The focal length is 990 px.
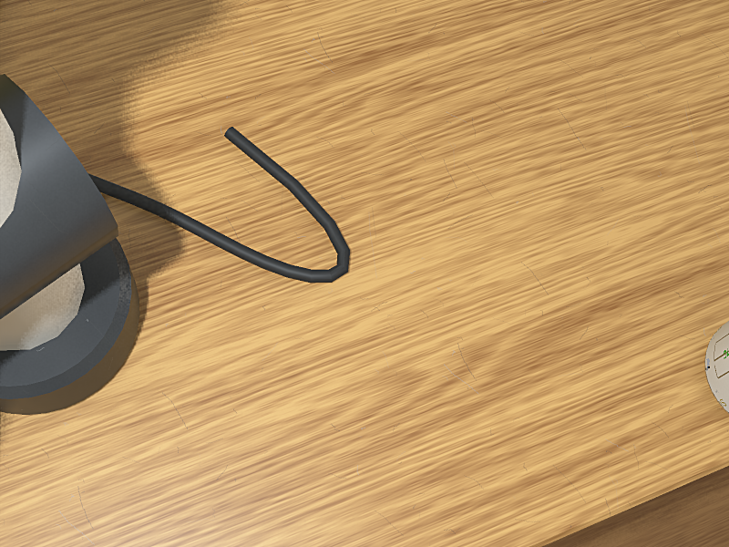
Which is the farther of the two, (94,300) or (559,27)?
(559,27)

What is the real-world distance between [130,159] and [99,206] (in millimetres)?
143

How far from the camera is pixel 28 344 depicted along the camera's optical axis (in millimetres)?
378

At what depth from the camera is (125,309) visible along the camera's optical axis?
0.395 meters

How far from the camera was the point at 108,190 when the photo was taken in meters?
0.442

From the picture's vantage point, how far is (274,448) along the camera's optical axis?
1.355 feet

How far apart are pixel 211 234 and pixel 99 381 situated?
0.265 feet

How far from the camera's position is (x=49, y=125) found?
0.999ft

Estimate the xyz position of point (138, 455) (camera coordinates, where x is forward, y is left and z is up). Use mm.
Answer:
(407, 93, -75)

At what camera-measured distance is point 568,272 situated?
0.453m

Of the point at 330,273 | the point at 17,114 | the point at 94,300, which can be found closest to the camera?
the point at 17,114

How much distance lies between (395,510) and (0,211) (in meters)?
0.203

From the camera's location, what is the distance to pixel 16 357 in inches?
15.02

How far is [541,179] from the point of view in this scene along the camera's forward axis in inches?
18.48

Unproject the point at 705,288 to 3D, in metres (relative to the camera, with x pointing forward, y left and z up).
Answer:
(0.457, -0.158, -0.007)

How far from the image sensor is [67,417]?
410mm

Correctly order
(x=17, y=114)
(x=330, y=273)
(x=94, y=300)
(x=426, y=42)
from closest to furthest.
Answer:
(x=17, y=114)
(x=94, y=300)
(x=330, y=273)
(x=426, y=42)

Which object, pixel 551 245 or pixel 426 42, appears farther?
pixel 426 42

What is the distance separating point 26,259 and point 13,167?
3.1 centimetres

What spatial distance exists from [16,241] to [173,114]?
0.173 metres

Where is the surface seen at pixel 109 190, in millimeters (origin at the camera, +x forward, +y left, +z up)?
(442, 114, 37)

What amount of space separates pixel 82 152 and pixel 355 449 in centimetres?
18.4

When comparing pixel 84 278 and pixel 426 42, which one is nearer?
pixel 84 278
